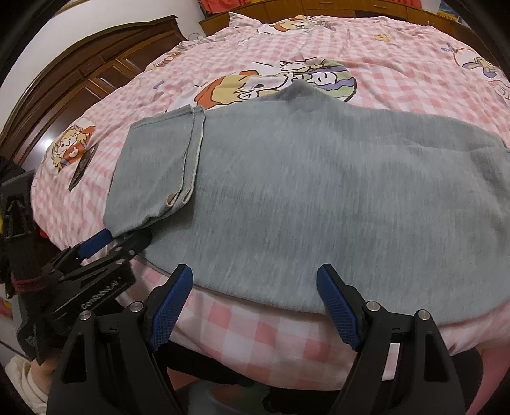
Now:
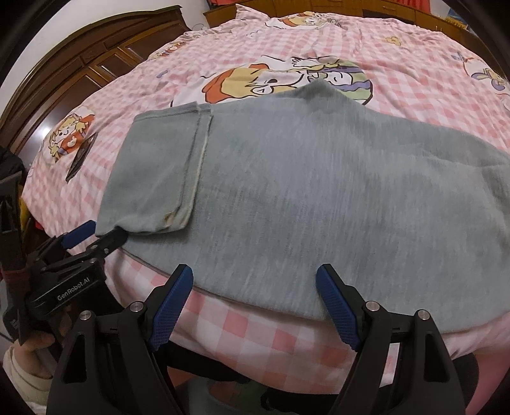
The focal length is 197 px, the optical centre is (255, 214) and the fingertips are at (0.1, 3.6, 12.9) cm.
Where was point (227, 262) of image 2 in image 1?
[211, 257]
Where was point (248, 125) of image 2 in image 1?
[231, 129]
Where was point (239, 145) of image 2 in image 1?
[222, 148]
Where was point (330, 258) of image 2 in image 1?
[306, 249]
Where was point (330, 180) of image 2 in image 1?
[306, 174]
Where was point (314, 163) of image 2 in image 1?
[290, 160]
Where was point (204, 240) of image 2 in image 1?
[190, 236]
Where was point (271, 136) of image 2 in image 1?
[252, 137]
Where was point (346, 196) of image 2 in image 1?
[322, 188]
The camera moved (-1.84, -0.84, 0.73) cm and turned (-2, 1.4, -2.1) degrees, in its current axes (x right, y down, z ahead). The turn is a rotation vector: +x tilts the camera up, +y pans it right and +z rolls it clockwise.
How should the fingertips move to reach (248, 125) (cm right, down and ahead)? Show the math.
Match in image 1: (231, 129)
Lens distortion: small
With the camera's turn undone = (231, 129) rotated by (2, -1.4, 2.1) degrees = (229, 120)
Shift in x = 229 - 248 = -19 px
Pixels from centre = 229 - 255 = -26 px
Depth = (focal length × move right - pixels from centre × move ahead) / shift = (197 × (-1.84) - (-26) × 0.73) / (-19) = (-362.48 - (-18.98)) / (-19) = -343.5 / (-19) = 18.1 cm
Right of the camera ≈ -0.7 cm
Down from the camera ≈ -8.9 cm
Offset = (right, down, depth) - fingertips = (-0.7, -8.9, 18.1) - (0.1, 3.6, 12.9) = (-0.8, -12.5, 5.2) cm
Is that point where the fingertips would close? no
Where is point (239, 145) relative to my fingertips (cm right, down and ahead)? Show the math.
Match in image 1: (222, 148)
Lens distortion: small
With the camera's turn undone = (222, 148) rotated by (2, -1.4, 2.1) degrees = (219, 139)
Shift in x = 219 - 239 = -20 px
Pixels from centre = 219 - 255 = -36 px
Depth = (focal length × move right - pixels from centre × move ahead) / shift = (197 × (-1.84) - (-36) × 0.73) / (-20) = (-362.48 - (-26.28)) / (-20) = -336.2 / (-20) = 16.8 cm
Right of the camera ≈ -1.5 cm
Down from the camera ≈ -6.2 cm
Offset = (right, down, depth) - fingertips = (-1.5, -6.2, 16.8) - (0.1, 3.6, 12.9) = (-1.6, -9.8, 3.9) cm
Is that point where the fingertips would close? no
